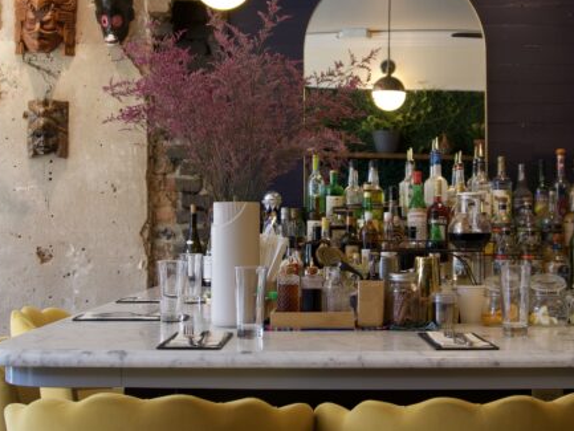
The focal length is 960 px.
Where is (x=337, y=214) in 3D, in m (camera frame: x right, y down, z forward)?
(0.24, -0.01, 4.51)

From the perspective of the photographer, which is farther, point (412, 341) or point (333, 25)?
point (333, 25)

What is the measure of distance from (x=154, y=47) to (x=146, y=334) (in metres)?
2.43

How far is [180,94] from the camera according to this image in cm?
269

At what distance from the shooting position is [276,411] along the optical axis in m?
1.81

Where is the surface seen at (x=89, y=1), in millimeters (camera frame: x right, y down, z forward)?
(-954, -1037, 4683)

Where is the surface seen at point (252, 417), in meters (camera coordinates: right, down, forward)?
(-0.06, 0.37, 1.77)

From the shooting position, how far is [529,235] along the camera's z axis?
443cm

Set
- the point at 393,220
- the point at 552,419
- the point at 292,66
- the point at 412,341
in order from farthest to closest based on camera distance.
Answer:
the point at 393,220, the point at 292,66, the point at 412,341, the point at 552,419

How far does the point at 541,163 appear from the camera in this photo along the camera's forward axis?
465 centimetres

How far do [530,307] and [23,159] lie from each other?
289 cm

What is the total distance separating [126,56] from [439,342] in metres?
2.87

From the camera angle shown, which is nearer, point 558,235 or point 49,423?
point 49,423

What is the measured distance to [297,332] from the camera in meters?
2.50

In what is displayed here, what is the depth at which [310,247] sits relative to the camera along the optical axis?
2.90m

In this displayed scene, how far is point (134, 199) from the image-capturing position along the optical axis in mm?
4651

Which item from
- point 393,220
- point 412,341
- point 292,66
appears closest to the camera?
point 412,341

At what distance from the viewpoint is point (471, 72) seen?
4739 mm

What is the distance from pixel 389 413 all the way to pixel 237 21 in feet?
10.9

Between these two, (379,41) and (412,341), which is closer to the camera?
(412,341)

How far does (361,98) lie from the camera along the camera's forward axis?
4756mm

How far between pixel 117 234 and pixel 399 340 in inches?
102

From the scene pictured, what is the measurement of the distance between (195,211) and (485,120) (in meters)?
1.52
